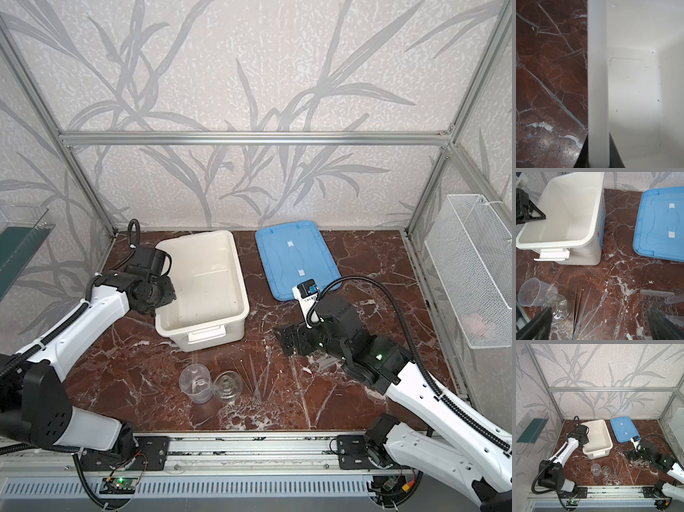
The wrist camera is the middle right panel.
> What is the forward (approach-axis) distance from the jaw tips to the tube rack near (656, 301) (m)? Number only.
0.120
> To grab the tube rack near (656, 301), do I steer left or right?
right
